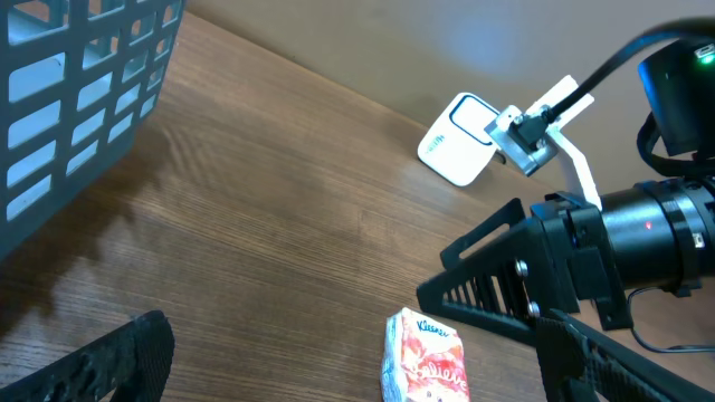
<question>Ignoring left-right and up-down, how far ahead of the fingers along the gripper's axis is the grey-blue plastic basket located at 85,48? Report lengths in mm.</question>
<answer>92</answer>
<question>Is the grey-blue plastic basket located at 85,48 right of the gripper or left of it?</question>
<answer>left</answer>
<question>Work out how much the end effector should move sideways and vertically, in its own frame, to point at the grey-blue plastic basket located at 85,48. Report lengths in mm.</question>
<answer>113 left; 64 up</answer>
